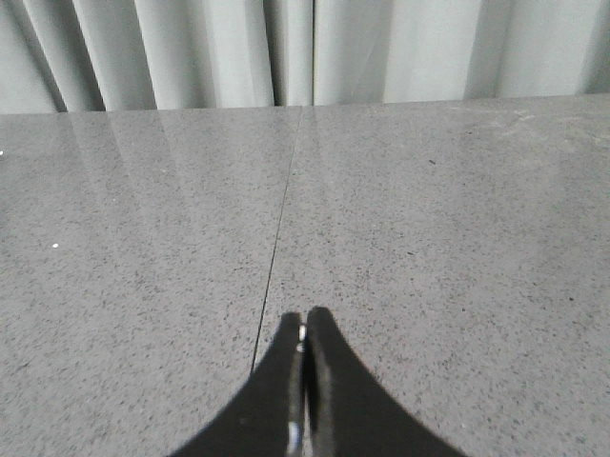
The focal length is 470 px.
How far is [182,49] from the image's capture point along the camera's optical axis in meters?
0.718

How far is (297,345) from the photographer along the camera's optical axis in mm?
94

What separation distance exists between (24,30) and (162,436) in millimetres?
684

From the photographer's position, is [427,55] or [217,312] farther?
[427,55]

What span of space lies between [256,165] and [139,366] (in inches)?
11.88

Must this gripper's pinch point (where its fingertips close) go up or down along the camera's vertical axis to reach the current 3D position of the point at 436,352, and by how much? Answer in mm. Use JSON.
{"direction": "down", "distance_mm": 62}

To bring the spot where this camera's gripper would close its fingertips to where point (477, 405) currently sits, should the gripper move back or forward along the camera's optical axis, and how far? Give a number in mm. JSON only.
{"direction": "forward", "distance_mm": 176}

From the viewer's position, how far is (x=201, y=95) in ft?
2.511

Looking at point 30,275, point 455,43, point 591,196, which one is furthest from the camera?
point 455,43

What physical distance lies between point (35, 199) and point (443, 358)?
469 mm

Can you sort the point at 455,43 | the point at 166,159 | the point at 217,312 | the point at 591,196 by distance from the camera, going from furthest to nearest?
the point at 455,43 → the point at 166,159 → the point at 591,196 → the point at 217,312

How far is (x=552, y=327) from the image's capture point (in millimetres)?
340

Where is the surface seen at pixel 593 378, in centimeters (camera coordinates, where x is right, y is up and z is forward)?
(18.7, -10.3, 30.3)

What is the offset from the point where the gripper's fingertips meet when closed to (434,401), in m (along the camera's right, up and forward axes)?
(0.080, -0.084, 0.180)

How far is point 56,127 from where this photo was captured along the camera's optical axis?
0.713 m

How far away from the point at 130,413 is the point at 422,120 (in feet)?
1.686

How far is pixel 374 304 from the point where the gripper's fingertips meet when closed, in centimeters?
26.1

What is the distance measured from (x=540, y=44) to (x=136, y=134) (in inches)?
23.07

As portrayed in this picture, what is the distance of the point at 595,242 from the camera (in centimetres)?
41.4

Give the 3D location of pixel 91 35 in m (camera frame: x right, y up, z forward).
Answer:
(-0.312, 0.271, 0.704)

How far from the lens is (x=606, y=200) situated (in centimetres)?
46.5

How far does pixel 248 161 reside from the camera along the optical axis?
0.585 metres

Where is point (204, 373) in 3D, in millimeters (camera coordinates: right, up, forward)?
(-67, -108, 325)

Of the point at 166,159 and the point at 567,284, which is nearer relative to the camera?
the point at 567,284

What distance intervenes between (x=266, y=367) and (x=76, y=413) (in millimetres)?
278

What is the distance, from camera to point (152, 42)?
690mm
